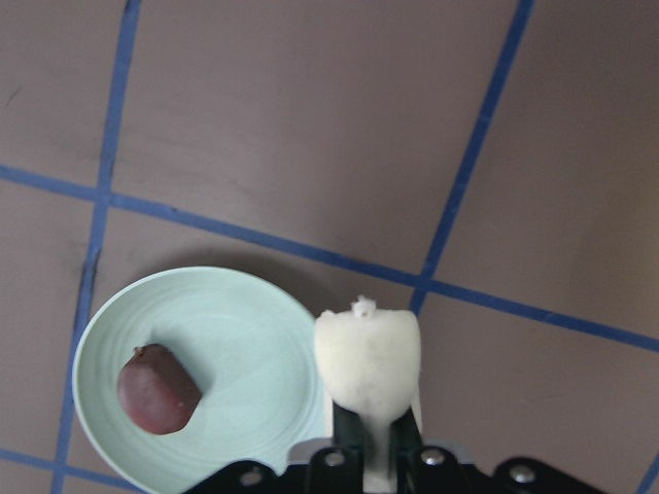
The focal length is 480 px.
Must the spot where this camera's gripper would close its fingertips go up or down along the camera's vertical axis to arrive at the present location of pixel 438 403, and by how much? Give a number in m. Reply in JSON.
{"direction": "down", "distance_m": 0.068}

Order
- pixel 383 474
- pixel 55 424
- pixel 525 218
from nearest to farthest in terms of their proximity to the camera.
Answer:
1. pixel 383 474
2. pixel 525 218
3. pixel 55 424

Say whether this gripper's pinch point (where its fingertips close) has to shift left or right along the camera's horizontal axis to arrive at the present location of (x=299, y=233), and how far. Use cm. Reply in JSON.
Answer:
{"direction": "left", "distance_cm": 3.7}

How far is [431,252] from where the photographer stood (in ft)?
1.140

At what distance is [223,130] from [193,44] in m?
0.057

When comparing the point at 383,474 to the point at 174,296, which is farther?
the point at 174,296

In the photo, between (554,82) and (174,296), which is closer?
(554,82)

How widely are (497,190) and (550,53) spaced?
9.4cm

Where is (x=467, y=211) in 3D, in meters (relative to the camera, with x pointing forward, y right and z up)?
(0.339, 0.095, 0.025)

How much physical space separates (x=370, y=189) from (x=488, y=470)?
257mm

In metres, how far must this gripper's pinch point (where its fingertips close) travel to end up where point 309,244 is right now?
0.198

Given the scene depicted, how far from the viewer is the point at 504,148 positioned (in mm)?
327

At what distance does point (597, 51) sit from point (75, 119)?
0.351m

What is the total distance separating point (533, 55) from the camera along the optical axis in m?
0.310

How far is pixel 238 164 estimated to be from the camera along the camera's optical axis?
1.090 ft

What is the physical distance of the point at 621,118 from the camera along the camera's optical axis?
32.0 centimetres

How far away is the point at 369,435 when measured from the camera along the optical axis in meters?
0.147

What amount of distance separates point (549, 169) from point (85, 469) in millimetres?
441

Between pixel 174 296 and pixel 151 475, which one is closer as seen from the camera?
pixel 174 296

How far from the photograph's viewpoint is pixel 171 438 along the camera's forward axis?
388 mm

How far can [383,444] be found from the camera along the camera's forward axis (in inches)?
5.79

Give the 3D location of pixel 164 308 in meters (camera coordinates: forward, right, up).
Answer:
(0.359, -0.128, -0.047)

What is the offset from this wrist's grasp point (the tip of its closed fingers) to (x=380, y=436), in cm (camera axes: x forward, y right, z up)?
(-1.3, 0.3, 0.0)

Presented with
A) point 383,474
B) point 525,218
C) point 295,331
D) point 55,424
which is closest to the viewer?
point 383,474

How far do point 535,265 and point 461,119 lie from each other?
0.120 metres

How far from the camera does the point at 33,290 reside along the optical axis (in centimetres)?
36.0

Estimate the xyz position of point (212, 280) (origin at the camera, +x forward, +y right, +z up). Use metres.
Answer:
(0.346, -0.088, -0.025)
